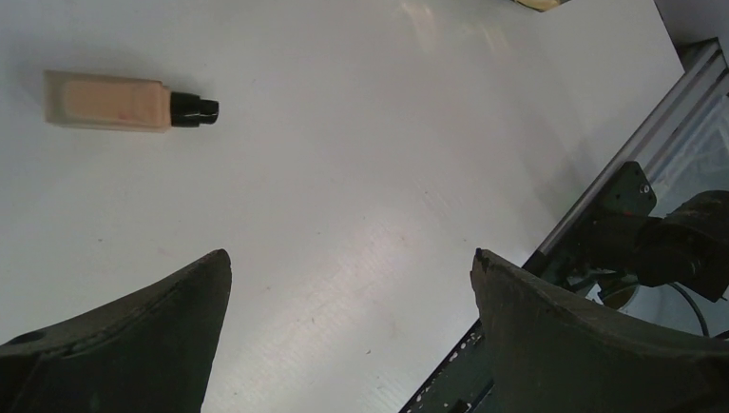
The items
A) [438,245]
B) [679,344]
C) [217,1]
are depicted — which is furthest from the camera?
[438,245]

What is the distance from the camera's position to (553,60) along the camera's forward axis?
0.43 meters

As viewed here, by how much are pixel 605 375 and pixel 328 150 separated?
28.9cm

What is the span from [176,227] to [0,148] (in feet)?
0.38

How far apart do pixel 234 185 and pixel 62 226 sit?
0.385ft

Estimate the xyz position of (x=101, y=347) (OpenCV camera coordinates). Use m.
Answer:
(-0.048, 0.025, 0.072)

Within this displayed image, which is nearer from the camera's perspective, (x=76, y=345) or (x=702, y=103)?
(x=76, y=345)

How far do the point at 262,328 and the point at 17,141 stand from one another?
0.700 ft

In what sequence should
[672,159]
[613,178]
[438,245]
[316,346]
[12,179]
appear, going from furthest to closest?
[672,159] > [613,178] > [438,245] > [316,346] > [12,179]

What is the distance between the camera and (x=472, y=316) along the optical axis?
0.41 metres

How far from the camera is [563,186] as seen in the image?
1.474 ft

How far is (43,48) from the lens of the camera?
0.849 feet

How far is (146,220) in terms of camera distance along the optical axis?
0.29m

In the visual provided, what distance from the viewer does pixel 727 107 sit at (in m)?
0.55

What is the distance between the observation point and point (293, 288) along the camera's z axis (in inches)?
13.27

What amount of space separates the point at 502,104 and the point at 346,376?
0.30 metres

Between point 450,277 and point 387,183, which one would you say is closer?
point 387,183

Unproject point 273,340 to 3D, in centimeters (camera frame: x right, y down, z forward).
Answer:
(-7.6, 11.0, 33.3)

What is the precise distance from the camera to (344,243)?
0.35m

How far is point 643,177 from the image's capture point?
1.587 ft

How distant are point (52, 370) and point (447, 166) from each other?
0.36m

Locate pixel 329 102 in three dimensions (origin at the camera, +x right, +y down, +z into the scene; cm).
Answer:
(-2.9, -8.6, 33.8)

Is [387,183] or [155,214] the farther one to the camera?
[387,183]
